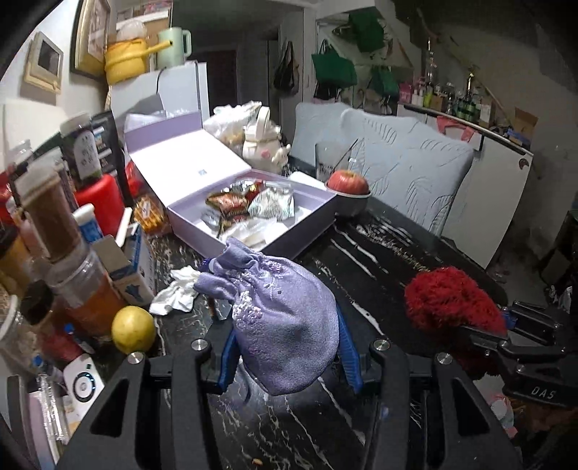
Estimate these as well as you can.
Depth reading at the spot at pixel (267, 168), in cm? Answer in JSON. Answer: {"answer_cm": 50.4}
The spot at pixel (303, 186): more than 20 centimeters from the lens or not? Answer in JSON. Answer: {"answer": true}
Let me know how far beyond the spot at pixel (281, 287) the spot at pixel (162, 238) sits along the viewing direction. Measure in cm. Answer in JSON. Answer: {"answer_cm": 28.7}
What's the depth to the spot at pixel (228, 288), in cm? Answer in JSON. Answer: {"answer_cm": 9.1}
What's the depth to the spot at pixel (239, 143), in cm? Answer in JSON. Answer: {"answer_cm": 58.2}
Estimate how far from the lens the spot at pixel (369, 68) is. Measure in cm. Answer in JSON. Answer: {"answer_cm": 179.9}
